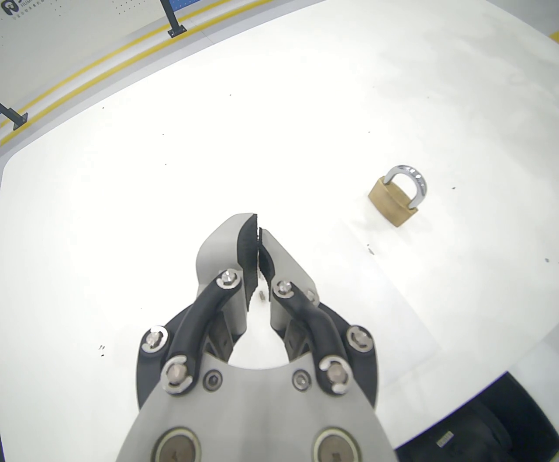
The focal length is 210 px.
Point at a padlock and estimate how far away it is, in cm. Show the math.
Location: (391, 201)
Edge pixels: (385, 175), (416, 212)
Apparent span = √((416 - 385)² + (212 - 175)²) = 48 px
Actual span ≈ 4.2 cm
Depth = focal length × actual span / apparent span = 210 × 4.2 / 48 = 18.4 cm
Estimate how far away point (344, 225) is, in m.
0.216
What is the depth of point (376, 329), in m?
0.179
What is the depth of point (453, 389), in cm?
15.5
